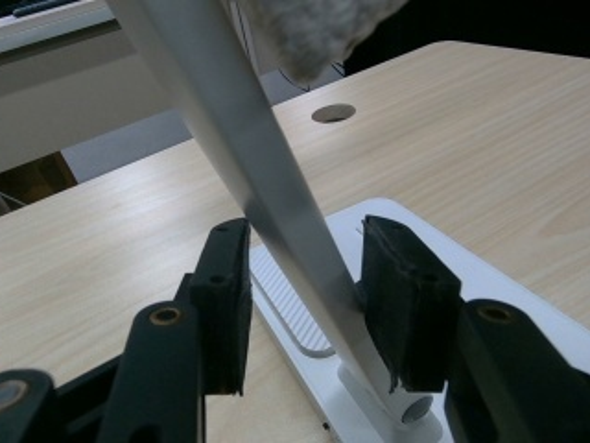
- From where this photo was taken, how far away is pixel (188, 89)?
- about 2.5 inches
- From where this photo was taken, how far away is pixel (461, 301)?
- about 3.0 inches
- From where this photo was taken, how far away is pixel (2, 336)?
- about 10.4 inches
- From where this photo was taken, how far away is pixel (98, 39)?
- about 51.8 inches
